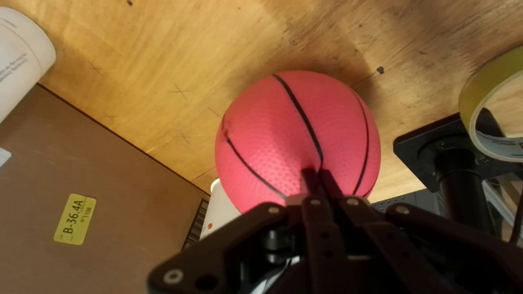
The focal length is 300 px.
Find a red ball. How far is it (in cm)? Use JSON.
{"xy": [298, 125], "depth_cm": 16.8}
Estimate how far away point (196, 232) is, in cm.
38.5
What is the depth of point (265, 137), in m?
0.171
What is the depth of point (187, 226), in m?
0.380
